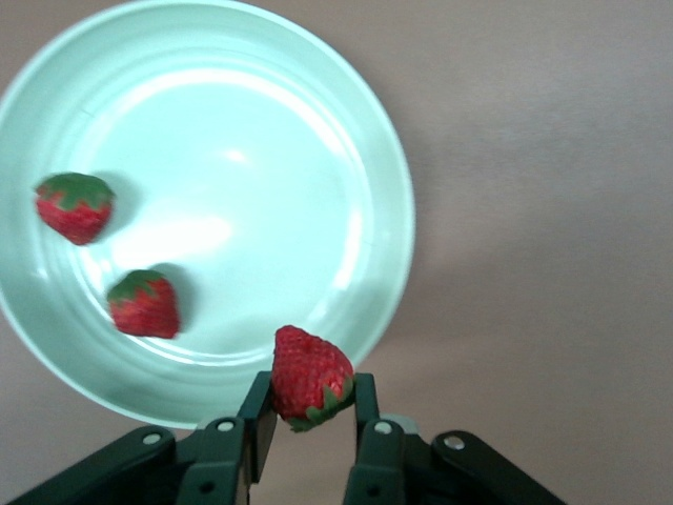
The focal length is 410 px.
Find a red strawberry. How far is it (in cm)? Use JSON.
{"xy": [74, 202], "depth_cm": 18.0}
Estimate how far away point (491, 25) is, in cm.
20.6
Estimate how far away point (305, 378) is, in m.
0.142
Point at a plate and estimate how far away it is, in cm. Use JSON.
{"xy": [248, 153], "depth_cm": 20.6}
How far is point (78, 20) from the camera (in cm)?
20.1
